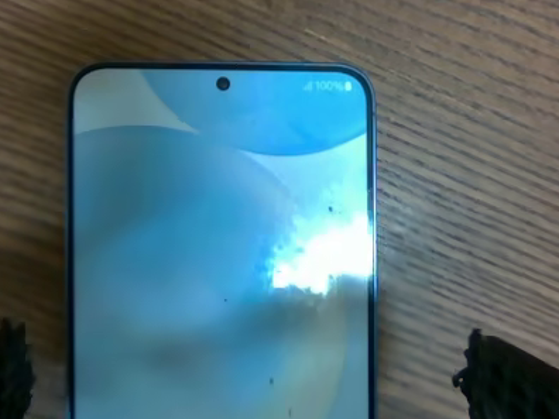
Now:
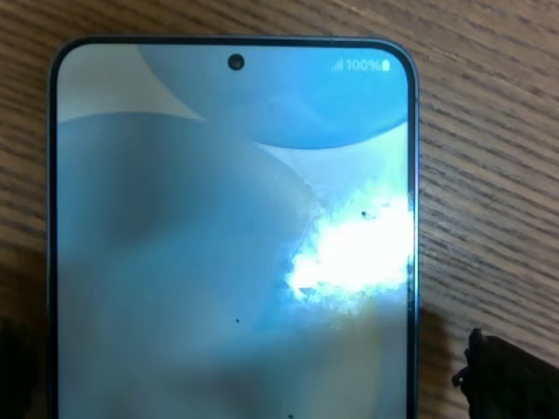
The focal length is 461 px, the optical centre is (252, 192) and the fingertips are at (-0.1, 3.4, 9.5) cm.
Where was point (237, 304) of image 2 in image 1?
[220, 284]
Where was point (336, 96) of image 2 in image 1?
[306, 111]
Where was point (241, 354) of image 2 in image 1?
[228, 325]
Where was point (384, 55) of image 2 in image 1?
[347, 78]
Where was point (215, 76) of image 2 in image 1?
[205, 95]
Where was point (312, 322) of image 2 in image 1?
[288, 300]
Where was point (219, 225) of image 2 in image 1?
[210, 218]
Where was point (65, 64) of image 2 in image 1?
[80, 85]
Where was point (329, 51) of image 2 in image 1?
[301, 74]
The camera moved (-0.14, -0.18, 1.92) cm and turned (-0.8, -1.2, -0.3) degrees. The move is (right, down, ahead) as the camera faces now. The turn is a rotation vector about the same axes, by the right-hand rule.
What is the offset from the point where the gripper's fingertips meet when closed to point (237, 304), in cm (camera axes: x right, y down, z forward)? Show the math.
Match in image 1: (220, 284)
Lens distortion: small
Corrected for the turn = (220, 284) rotated by (0.8, 1.2, 0.3) degrees = (229, 277)
Disparity in y = 277 − 304 = -27 px
Pixels from centre = 277 − 192 = 85 px
Depth = (focal length × move down − pixels from centre × move ahead) / disparity = (461 × (-0.18) − 85 × 1.92) / (-27) = (-82.98 − 163.2) / (-27) = -246.18 / (-27) = 9.1 cm
Right of the camera = (x − centre x) × depth / focal length = (237 − 252) × 9.1 / 461 = -0.3 cm
Down from the camera = (y − centre y) × depth / focal length = (304 − 192) × 9.1 / 461 = 2.2 cm
From the fingertips = (right, down, depth) − fingertips = (-0.3, 2.2, 9.1) − (-0.1, 3.4, 9.5) = (-0.2, -1.2, -0.4) cm
Would the fingertips close on that exact spot? maybe
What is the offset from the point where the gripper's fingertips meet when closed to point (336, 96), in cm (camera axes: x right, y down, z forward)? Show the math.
Match in image 1: (306, 111)
Lens distortion: small
Corrected for the turn = (306, 111) rotated by (0.8, 1.2, 0.3) degrees = (316, 104)
Disparity in x = 316 − 336 = -20 px
Pixels from centre = 316 − 252 = 64 px
Depth = (focal length × move right − pixels from centre × move ahead) / disparity = (461 × (-0.14) − 64 × 1.92) / (-20) = (-64.54 − 122.88) / (-20) = -187.42 / (-20) = 9.4 cm
Right of the camera = (x − centre x) × depth / focal length = (336 − 252) × 9.4 / 461 = 1.7 cm
Down from the camera = (y − centre y) × depth / focal length = (96 − 192) × 9.4 / 461 = -2.0 cm
From the fingertips = (right, down, depth) − fingertips = (1.7, -2.0, 9.4) − (-0.1, 3.4, 9.5) = (1.8, -5.4, -0.1) cm
Would the fingertips close on that exact spot? no
